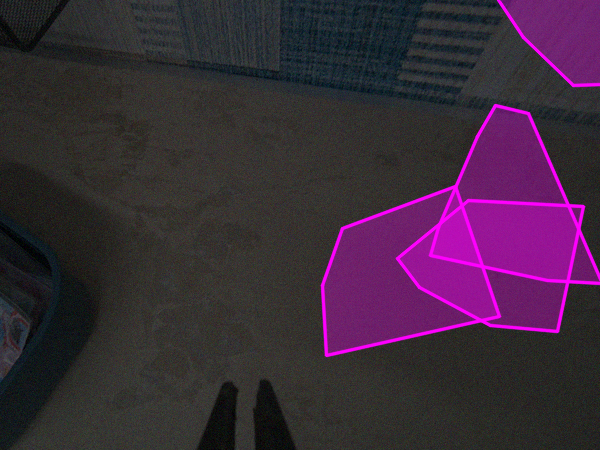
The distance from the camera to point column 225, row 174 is 30.9 cm.
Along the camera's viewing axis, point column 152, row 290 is 24.7 cm out.
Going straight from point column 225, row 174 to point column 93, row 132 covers 18.0 cm.
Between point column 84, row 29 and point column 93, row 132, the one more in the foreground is point column 93, row 132.
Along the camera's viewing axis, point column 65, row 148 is 31.3 cm out.
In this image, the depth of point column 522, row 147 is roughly 34.2 cm.
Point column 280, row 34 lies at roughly 36.3 cm from the camera.
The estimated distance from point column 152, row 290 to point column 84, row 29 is 39.4 cm.
